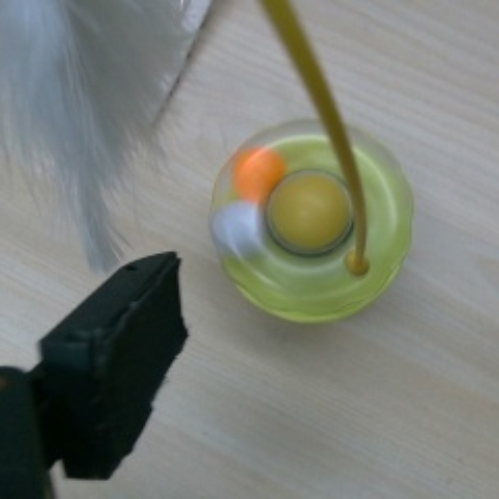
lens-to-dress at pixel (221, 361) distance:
Not in frame
